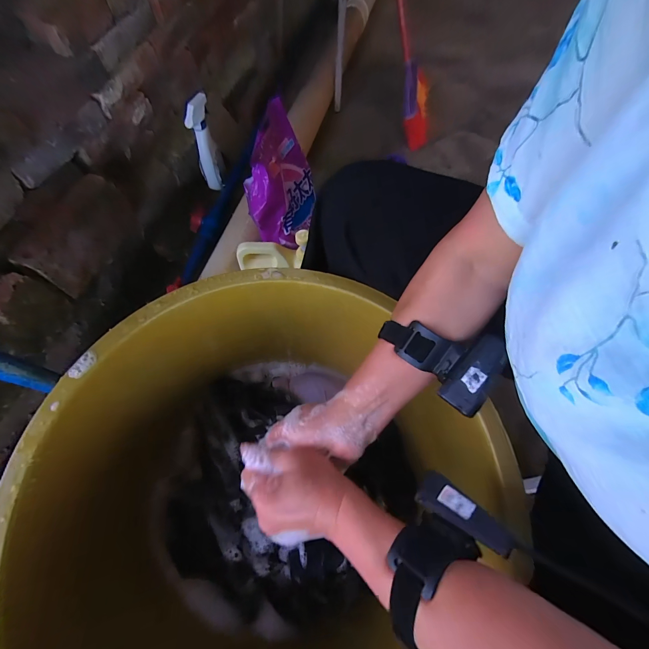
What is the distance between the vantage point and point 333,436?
28.2cm

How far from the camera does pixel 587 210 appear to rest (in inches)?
5.91

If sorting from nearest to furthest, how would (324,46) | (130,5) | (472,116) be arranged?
(130,5)
(472,116)
(324,46)

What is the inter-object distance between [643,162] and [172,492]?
0.58 meters

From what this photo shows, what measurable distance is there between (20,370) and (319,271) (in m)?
0.34

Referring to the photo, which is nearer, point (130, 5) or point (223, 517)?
point (223, 517)

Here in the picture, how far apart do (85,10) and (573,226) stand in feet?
2.99

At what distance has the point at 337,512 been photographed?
0.24m

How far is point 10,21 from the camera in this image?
1.762ft

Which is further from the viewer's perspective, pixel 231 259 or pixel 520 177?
pixel 231 259

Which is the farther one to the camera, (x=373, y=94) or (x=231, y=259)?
(x=373, y=94)

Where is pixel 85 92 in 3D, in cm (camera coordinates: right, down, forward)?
(-48.0, -46.6, 59.0)

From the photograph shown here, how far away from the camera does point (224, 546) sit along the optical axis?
0.37 metres

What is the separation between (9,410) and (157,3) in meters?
0.93

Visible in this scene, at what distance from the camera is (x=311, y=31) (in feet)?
3.95

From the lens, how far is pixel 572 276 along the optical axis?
0.16m

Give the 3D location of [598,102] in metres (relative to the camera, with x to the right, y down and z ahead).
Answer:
(0.131, -0.106, 0.141)

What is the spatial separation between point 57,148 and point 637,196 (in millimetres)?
807

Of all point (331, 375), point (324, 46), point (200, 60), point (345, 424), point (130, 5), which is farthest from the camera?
point (324, 46)

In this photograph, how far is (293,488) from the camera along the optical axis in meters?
0.25

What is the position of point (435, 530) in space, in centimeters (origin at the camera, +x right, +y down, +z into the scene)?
(8.4, 15.5, 22.1)

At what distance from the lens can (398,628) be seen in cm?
20.6

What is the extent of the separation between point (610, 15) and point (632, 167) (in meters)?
0.07
